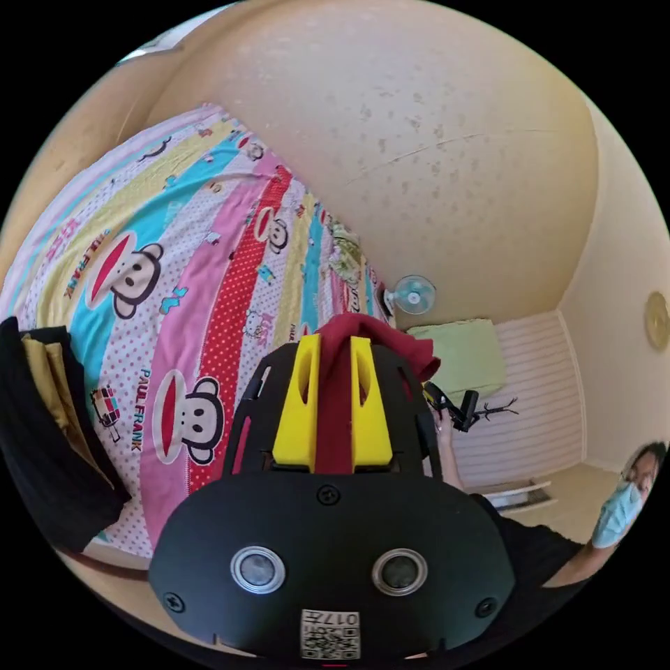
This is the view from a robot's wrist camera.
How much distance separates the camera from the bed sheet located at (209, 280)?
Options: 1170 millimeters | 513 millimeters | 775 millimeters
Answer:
513 millimeters
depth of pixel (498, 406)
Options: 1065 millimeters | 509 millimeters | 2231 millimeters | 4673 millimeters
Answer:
2231 millimeters
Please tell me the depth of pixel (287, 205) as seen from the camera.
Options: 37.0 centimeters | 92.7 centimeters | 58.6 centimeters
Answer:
92.7 centimeters
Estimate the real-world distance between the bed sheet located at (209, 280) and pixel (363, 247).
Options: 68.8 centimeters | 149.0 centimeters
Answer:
149.0 centimeters
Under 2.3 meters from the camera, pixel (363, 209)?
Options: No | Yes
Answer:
Yes
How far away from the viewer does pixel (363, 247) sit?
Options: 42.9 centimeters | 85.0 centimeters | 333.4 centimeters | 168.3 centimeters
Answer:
168.3 centimeters
